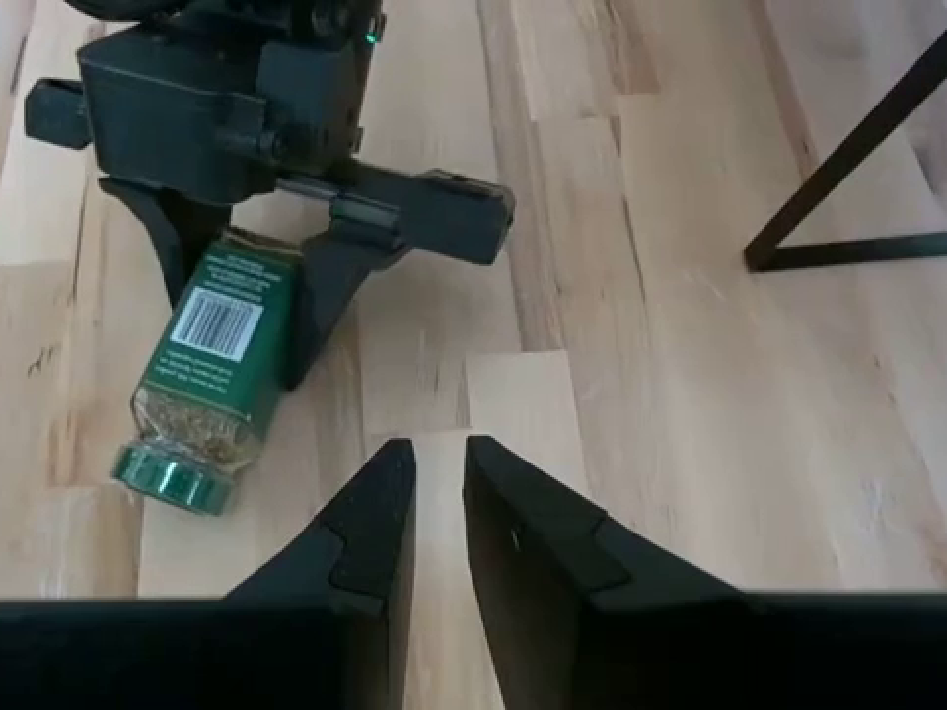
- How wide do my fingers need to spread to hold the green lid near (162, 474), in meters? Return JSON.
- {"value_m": 0.017}
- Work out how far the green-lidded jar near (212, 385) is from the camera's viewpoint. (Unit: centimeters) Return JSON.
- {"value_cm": 23.0}
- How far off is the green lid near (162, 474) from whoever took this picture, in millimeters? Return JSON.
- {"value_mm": 230}
